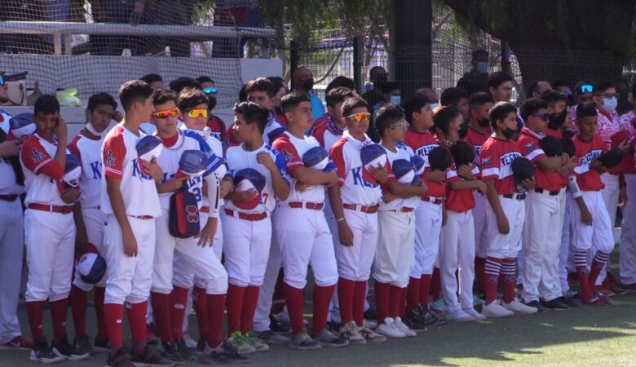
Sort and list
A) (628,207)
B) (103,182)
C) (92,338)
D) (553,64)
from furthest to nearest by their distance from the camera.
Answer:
(553,64), (628,207), (92,338), (103,182)

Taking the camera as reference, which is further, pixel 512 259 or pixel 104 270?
pixel 512 259

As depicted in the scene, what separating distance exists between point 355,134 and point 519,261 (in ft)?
13.0

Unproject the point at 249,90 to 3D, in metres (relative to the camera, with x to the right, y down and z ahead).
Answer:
(-0.54, -0.74, 14.63)

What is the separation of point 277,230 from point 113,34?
319 inches

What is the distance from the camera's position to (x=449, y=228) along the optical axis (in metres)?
15.2

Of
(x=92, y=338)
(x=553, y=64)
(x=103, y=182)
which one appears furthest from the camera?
(x=553, y=64)

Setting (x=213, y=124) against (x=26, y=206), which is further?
(x=213, y=124)

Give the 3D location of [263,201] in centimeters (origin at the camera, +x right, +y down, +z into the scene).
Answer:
(-38, 13, 1290)

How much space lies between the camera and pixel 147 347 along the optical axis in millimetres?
11827

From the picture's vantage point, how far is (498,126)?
15577mm

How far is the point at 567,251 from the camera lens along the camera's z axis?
1743cm

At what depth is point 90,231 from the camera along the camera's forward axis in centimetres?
1275

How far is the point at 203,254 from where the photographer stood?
482 inches

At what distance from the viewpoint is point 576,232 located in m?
16.8

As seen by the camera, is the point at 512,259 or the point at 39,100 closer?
the point at 39,100

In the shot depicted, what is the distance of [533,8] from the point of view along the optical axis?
26.4m

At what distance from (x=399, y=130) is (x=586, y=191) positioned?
353 centimetres

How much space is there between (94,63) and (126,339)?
7058 millimetres

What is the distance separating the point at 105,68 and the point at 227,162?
7.46 metres

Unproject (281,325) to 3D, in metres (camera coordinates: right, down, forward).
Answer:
(-0.29, 1.13, 14.61)

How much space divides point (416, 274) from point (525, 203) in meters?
1.81

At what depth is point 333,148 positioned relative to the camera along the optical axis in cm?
1383
